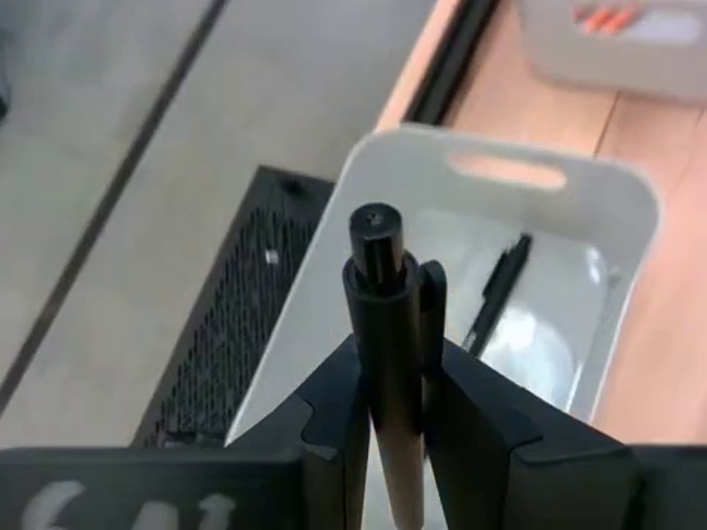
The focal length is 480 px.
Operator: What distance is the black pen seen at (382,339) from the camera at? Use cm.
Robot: The black pen seen at (382,339) is at a depth of 7.5 centimetres.
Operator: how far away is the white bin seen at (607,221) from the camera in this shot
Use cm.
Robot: As far as I can tell, the white bin seen at (607,221) is 23.3 centimetres from the camera.
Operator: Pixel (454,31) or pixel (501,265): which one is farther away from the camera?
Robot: Ranking pixel (454,31) and pixel (501,265) by depth, the farther comes out as pixel (454,31).
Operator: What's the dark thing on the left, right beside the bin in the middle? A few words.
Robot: A black perforated panel
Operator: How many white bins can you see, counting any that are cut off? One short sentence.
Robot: There are two white bins in view.
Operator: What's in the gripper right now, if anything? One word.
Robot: Pen
